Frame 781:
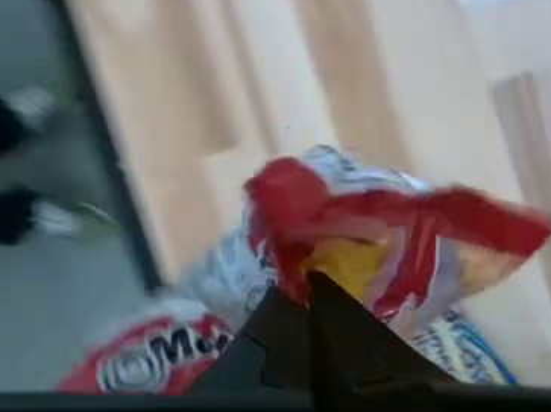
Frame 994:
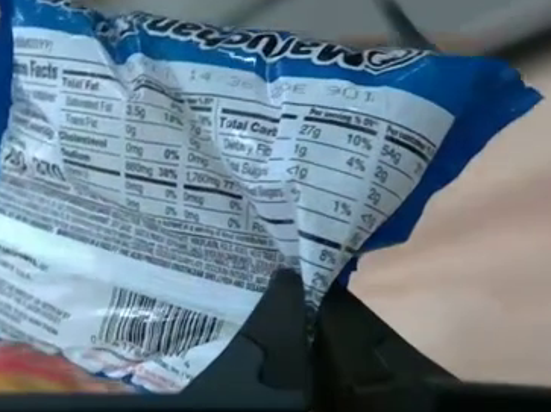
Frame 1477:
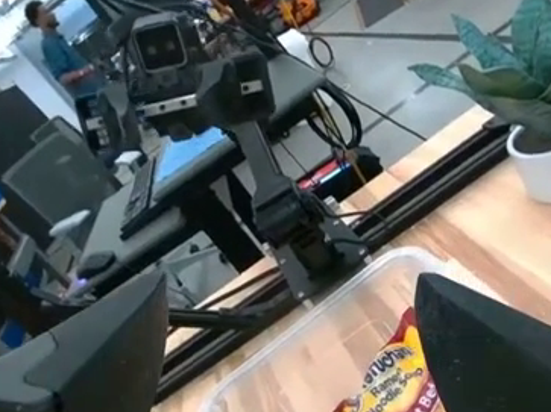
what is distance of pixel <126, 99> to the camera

45.7 cm

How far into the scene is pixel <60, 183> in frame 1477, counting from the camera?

315.9 cm

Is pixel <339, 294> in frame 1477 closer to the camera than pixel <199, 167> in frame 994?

No

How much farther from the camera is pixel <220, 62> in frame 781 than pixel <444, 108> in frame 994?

22.0 cm

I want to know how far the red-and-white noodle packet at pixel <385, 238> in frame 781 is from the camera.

11.6 cm

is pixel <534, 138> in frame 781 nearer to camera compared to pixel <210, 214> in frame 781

Yes

